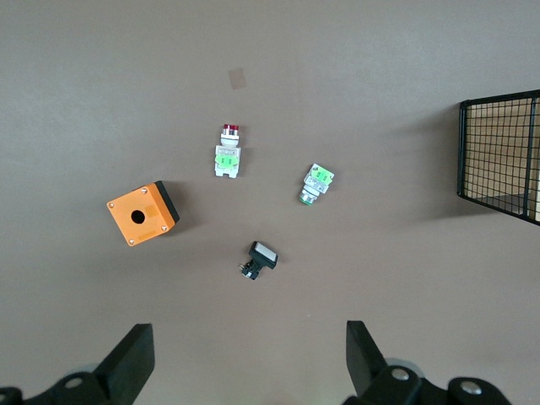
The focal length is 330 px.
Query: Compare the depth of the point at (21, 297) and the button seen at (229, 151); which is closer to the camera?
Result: The button seen at (229, 151).
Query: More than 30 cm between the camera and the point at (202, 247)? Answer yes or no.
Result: Yes.
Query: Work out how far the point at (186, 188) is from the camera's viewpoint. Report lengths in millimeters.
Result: 551 mm.
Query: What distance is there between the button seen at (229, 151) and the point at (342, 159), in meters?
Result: 0.186 m.
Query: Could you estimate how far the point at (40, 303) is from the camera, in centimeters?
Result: 60.3 cm.
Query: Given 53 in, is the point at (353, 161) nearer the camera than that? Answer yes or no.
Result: Yes.
